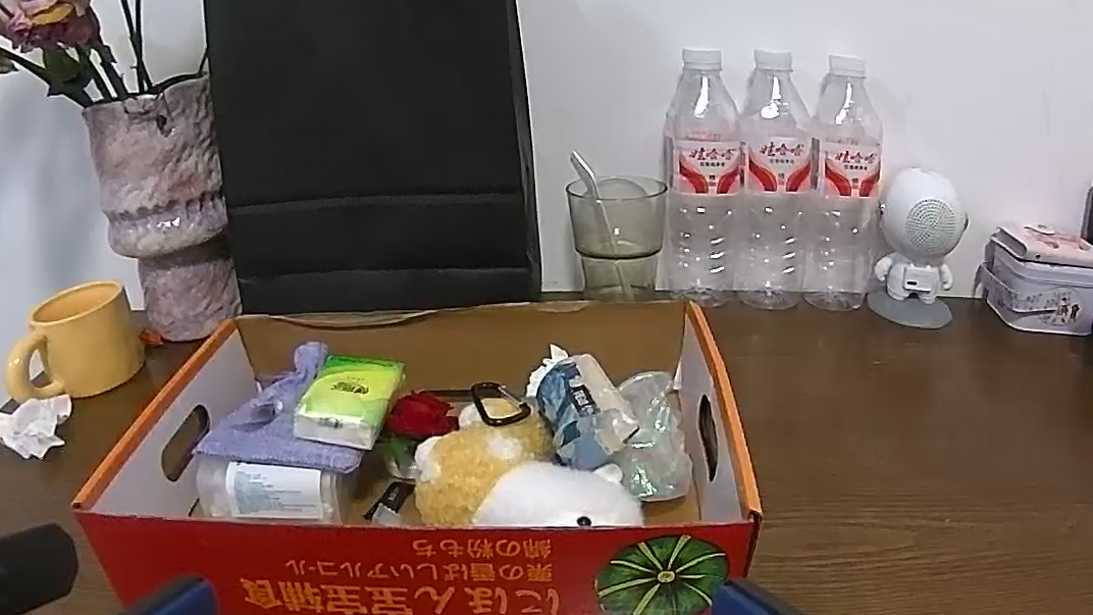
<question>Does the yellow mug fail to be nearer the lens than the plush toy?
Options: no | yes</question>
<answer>yes</answer>
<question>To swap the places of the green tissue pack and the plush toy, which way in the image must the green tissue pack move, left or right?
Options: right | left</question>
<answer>right</answer>
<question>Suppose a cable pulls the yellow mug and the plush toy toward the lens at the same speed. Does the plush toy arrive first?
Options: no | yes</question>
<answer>yes</answer>
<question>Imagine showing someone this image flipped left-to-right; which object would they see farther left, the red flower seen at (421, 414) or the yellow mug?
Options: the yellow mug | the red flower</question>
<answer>the red flower</answer>
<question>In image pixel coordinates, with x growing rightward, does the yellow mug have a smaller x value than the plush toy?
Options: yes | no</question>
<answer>yes</answer>
